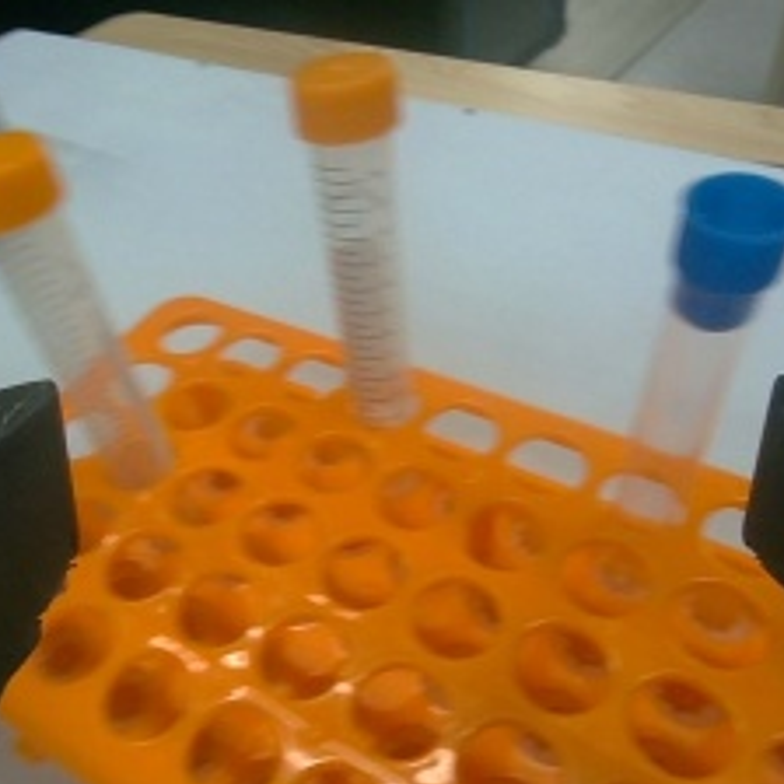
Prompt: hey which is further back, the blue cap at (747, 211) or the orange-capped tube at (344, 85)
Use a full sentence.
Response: Checking the blue cap at (747, 211) against the orange-capped tube at (344, 85), the farther from the camera turns out to be the orange-capped tube.

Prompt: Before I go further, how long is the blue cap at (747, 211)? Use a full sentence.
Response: At full length, the blue cap at (747, 211) measures close to 2.2 cm.

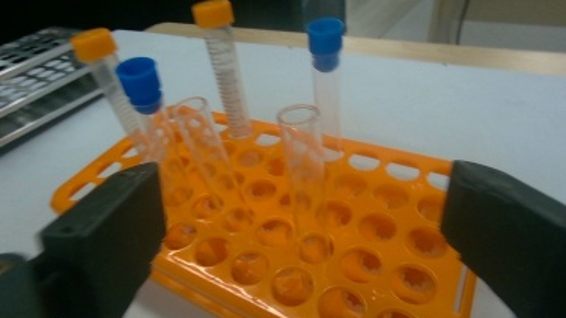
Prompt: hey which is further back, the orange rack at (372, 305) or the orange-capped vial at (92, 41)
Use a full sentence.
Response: Checking the orange rack at (372, 305) against the orange-capped vial at (92, 41), the farther from the camera turns out to be the orange-capped vial.

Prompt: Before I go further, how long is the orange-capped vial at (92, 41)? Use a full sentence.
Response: At full length, the orange-capped vial at (92, 41) measures close to 2.1 cm.

